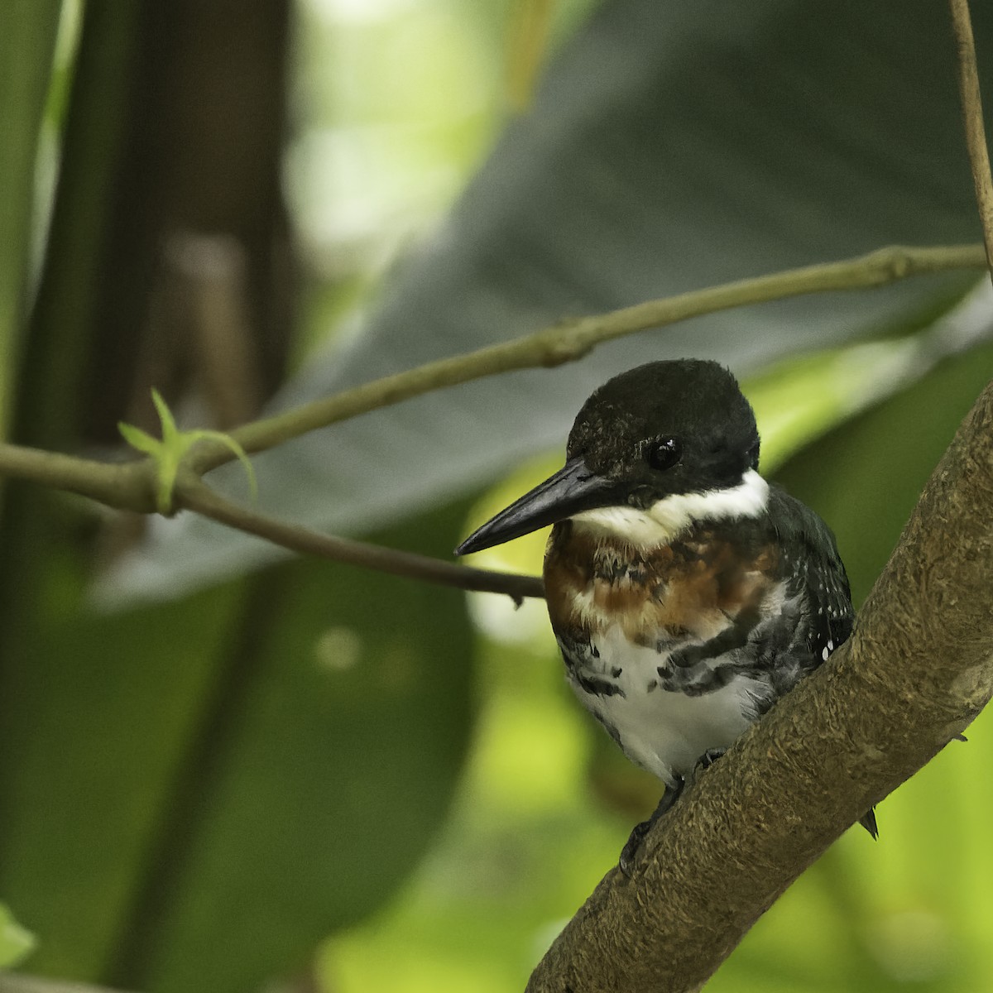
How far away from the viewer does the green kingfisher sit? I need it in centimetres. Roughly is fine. 46 cm.
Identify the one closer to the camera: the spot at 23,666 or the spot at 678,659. The spot at 678,659.
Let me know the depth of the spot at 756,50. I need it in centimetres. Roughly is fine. 56 cm.
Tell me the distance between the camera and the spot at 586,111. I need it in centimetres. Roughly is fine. 57 cm.
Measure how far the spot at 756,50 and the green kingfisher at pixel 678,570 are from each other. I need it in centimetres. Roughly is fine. 17 cm.
